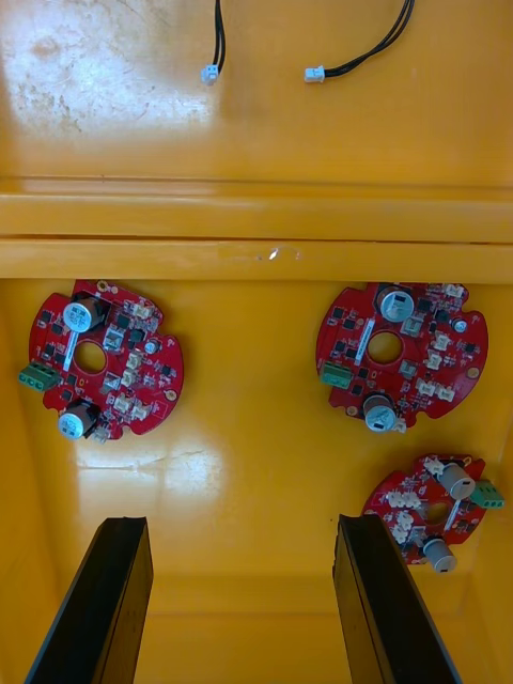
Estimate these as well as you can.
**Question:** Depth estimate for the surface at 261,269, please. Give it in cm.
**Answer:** About 16.1 centimeters

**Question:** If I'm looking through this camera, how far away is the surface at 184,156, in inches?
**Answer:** About 8.1 inches

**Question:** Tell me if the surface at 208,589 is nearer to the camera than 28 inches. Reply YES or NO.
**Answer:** YES

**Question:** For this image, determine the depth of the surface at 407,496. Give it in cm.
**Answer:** About 25.8 centimeters

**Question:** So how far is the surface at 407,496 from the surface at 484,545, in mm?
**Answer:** About 84 millimeters

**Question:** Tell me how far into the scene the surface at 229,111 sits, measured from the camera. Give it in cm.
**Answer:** About 20.0 centimeters

